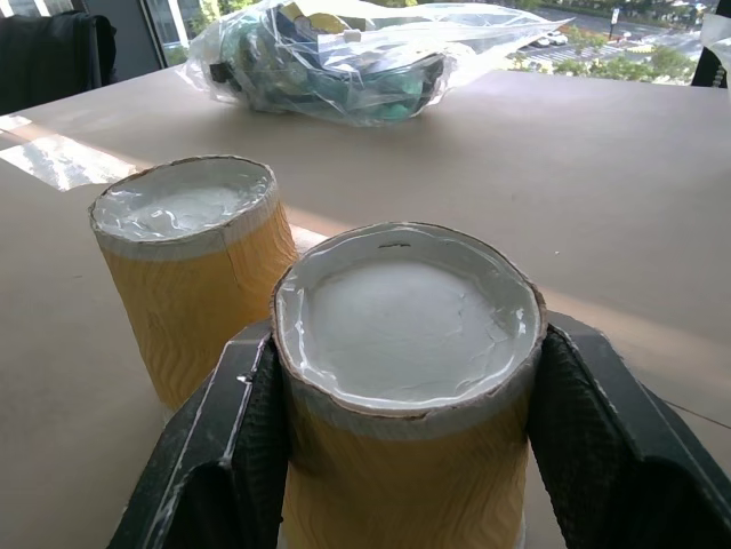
- Where along the depth axis is the spot at pixel (298, 364), counting from the camera?
- 7.7 cm
- distance from camera to the spot at pixel (260, 72)?
- 42.1 cm
- Q: distance between the spot at pixel (298, 364) and the spot at pixel (260, 72)?
- 40.9 cm
